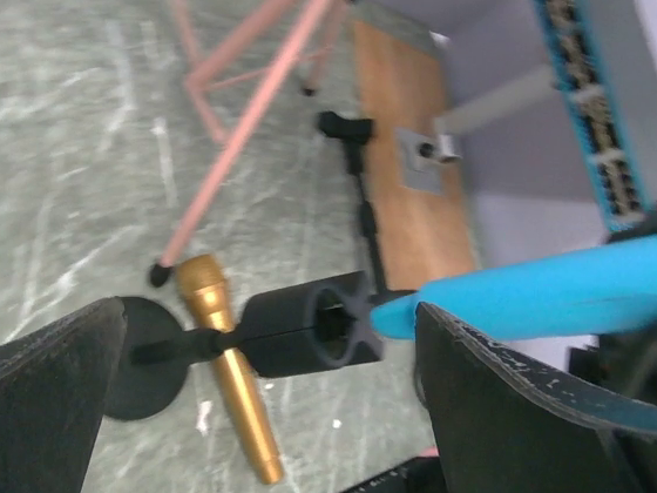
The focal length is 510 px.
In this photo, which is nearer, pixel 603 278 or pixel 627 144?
pixel 603 278

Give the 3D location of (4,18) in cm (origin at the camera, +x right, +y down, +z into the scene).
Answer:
(-29.6, -20.8, 43.7)

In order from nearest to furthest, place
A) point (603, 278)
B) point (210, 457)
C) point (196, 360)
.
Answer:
1. point (603, 278)
2. point (196, 360)
3. point (210, 457)

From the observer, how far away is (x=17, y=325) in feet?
1.27

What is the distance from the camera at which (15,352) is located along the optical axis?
94mm

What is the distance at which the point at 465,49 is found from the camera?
3.288ft

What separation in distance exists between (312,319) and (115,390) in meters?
0.27

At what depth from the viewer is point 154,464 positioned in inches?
17.24

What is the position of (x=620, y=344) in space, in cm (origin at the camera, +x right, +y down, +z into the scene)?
(11.8, 4.0, 21.4)

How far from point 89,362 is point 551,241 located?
0.89m

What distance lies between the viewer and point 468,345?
0.357 ft

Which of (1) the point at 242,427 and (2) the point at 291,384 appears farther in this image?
(2) the point at 291,384

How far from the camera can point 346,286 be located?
0.27 metres

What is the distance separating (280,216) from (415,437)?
34.6 cm

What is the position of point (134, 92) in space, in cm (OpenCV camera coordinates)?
(-20.2, -16.0, 51.2)

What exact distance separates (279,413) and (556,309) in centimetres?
40.0

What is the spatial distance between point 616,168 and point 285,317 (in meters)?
0.44

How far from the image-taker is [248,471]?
500 mm

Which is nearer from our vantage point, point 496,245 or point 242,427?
point 242,427

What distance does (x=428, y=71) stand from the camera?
914 mm

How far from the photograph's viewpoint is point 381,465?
2.061 ft

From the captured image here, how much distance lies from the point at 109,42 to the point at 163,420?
38.1 cm

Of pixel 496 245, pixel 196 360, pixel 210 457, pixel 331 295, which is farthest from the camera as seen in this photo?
pixel 496 245
